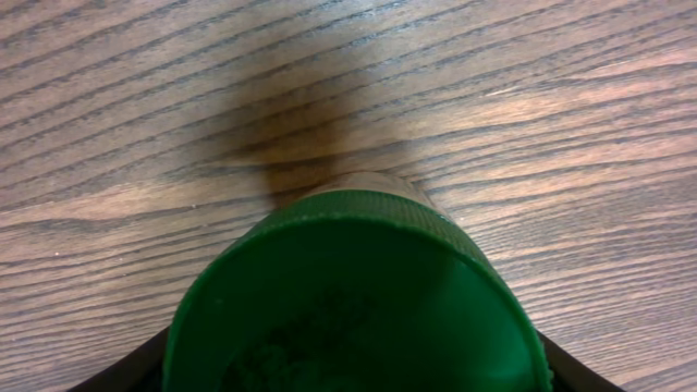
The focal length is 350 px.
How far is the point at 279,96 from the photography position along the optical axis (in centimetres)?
12.5

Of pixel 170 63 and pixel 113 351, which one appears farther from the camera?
pixel 113 351

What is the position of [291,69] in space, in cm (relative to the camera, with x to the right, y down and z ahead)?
(-2.0, -4.4, 12.2)

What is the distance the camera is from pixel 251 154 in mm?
131

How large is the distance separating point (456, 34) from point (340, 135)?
5.4 centimetres

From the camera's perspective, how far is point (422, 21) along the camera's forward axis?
0.394ft

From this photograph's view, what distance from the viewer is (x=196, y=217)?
5.42 inches

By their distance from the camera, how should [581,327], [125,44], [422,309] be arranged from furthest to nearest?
[581,327], [125,44], [422,309]

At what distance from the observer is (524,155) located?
14.0 cm

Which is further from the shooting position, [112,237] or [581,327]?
[581,327]

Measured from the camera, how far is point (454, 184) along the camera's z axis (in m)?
0.142

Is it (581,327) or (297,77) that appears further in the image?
(581,327)

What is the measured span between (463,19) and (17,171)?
167 millimetres

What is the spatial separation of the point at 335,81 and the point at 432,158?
0.047 m

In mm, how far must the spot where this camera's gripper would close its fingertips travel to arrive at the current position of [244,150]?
72

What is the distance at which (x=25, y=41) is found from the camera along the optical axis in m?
0.112

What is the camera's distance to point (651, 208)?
6.07 inches

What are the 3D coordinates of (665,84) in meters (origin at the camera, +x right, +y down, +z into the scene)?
(0.122, -0.043, 0.135)

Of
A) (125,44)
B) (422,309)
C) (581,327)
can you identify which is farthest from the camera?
(581,327)

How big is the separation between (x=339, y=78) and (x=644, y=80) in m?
0.117

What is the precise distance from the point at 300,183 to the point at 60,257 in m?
0.100

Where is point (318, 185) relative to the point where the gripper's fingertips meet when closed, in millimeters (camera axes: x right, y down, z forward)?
(-11, -38, 42)

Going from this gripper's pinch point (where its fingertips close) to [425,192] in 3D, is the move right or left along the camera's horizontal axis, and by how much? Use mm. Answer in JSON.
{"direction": "right", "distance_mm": 31}

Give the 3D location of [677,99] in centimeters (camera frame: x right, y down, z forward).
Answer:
(12.9, -3.8, 13.8)

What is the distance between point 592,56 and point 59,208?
0.207 m

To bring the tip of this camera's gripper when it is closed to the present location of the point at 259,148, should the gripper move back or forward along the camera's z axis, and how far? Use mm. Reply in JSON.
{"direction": "forward", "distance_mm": 35}

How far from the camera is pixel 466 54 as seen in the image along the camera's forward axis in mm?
125
